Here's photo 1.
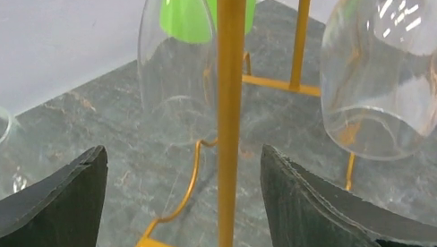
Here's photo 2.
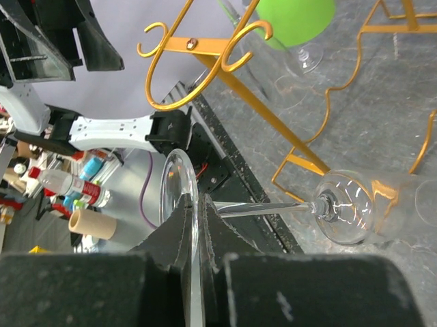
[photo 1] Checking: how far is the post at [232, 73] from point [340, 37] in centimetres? Approx. 7.9 cm.
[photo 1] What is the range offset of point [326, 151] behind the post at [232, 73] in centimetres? Approx. 28.8 cm.
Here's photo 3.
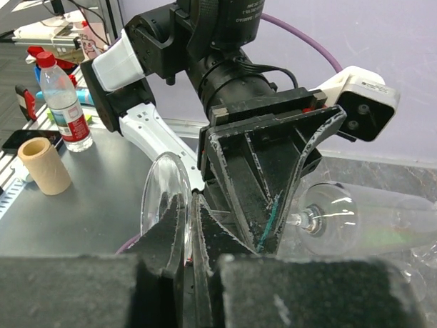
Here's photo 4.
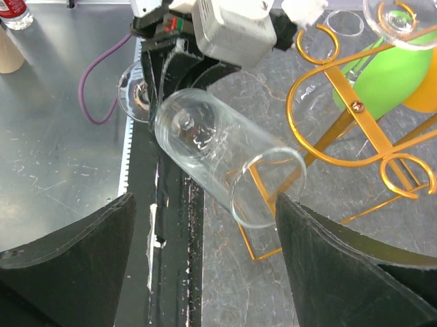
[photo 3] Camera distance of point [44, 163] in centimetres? Approx. 54.6 cm.
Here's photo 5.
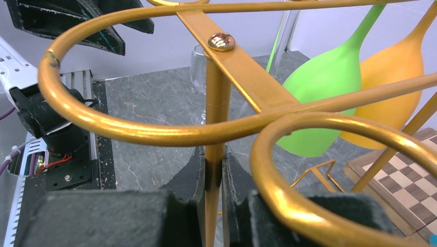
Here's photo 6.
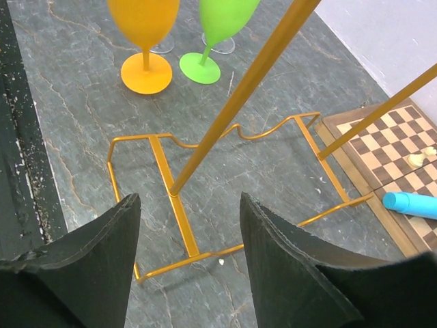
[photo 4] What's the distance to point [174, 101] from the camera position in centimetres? Approx. 21.3 cm.
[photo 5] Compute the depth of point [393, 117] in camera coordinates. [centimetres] Approx. 21.1 cm.
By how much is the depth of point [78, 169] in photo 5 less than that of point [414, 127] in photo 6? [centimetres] 20.7 cm.
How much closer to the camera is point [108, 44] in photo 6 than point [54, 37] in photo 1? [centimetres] 10.6 cm.
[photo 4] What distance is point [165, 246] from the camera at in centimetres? Approx. 48.7 cm.
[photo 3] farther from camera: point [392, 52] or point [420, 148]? Point [420, 148].
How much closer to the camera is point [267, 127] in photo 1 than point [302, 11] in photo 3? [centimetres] 7.4 cm.
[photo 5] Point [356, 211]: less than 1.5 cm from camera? No.
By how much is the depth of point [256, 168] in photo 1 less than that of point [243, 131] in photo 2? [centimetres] 19.2 cm.
